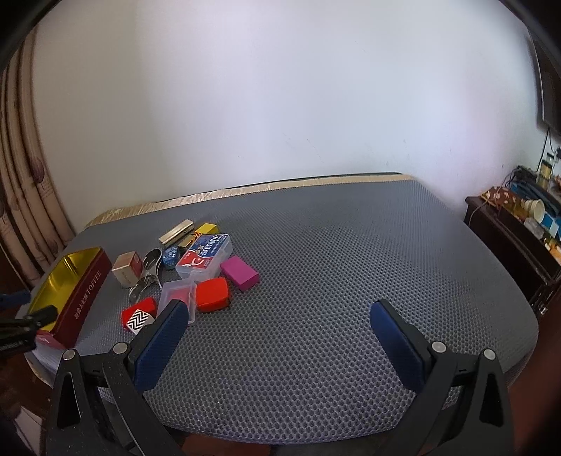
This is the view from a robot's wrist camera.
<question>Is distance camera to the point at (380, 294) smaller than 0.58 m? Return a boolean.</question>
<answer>True</answer>
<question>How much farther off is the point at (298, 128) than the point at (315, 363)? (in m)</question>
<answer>0.336 m, approximately.</answer>
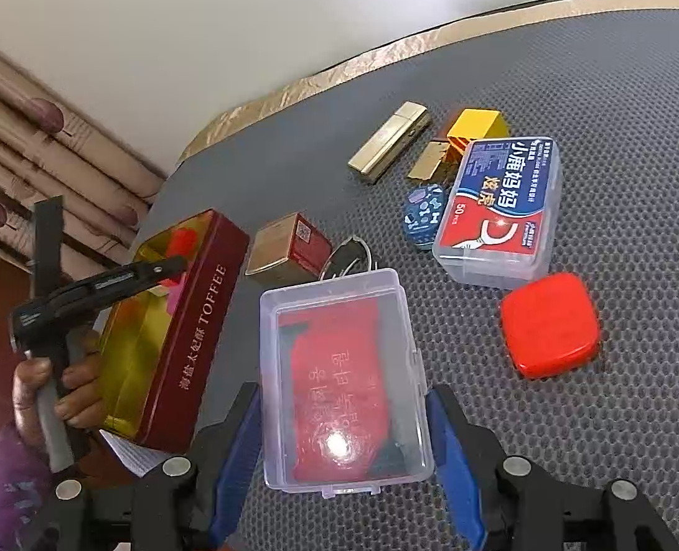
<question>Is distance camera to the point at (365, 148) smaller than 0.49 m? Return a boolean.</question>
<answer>True</answer>
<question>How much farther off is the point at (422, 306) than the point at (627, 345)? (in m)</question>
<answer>0.083 m, approximately.</answer>
